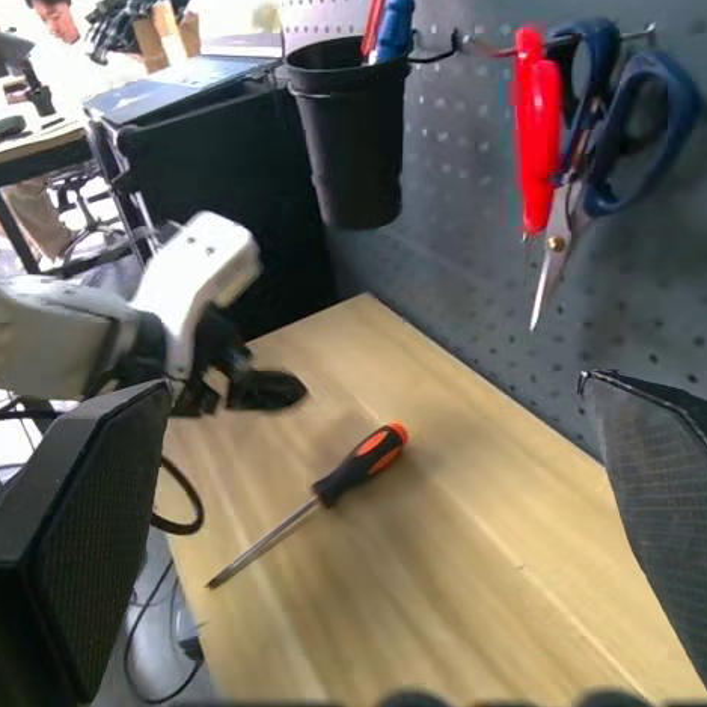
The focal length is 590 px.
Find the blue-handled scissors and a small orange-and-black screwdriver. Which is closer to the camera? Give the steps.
Blue-handled scissors: at (599, 112), depth ~ 27.8 cm
Small orange-and-black screwdriver: at (382, 448), depth ~ 44.1 cm
Comparison: 27.8 < 44.1
Closer to the camera: blue-handled scissors
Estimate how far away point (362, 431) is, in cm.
49.0
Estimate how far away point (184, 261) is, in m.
0.363
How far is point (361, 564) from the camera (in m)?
0.387
